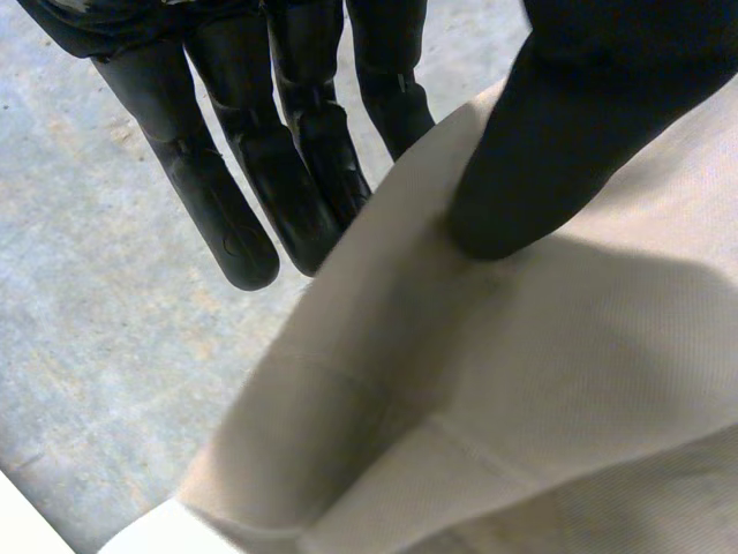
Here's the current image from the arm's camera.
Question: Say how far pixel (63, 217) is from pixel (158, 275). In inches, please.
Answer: ~4.6 in.

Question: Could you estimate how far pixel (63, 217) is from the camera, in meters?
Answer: ~0.507 m.

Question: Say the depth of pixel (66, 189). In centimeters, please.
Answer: ~50.4 cm.

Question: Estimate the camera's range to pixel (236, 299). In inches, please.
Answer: ~22.4 in.

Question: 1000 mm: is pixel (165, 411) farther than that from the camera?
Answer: No.

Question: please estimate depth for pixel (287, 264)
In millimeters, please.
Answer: ~581 mm.

